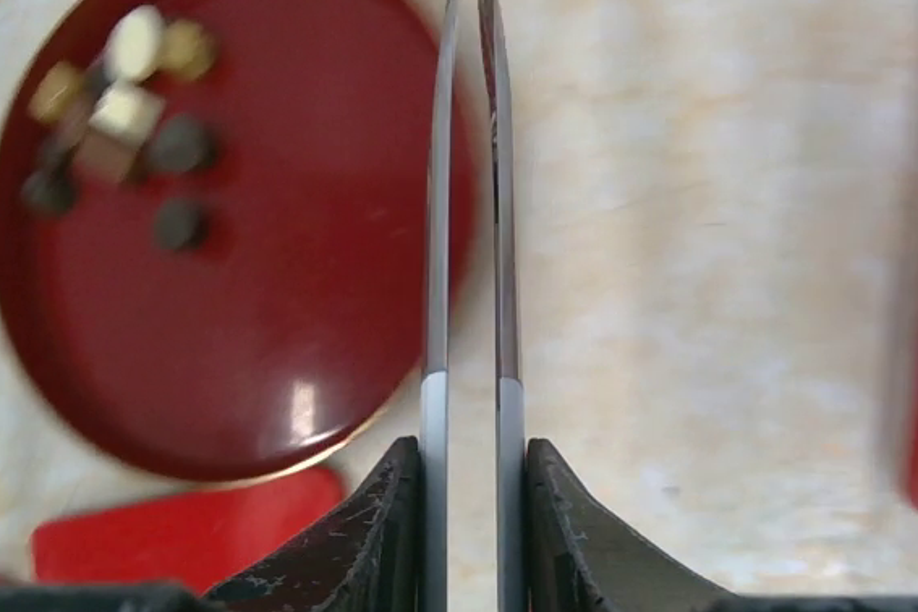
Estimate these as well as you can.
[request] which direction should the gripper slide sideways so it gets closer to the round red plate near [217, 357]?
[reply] left
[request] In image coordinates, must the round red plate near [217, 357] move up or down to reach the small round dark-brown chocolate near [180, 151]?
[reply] up
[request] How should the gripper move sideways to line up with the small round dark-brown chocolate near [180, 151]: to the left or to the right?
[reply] left
